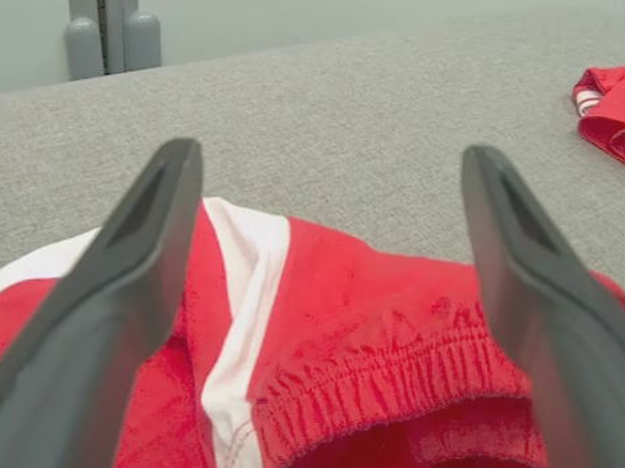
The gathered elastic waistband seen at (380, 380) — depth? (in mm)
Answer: I'd estimate 180 millimeters.
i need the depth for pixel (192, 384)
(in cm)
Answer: Looks like 22.3 centimeters.
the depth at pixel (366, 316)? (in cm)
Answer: 20.6 centimeters from the camera.
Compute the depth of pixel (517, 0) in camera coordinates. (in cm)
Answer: The camera is 106.1 centimeters from pixel (517, 0).
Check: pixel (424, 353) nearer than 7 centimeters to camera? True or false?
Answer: false
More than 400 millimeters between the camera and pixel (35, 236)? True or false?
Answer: false
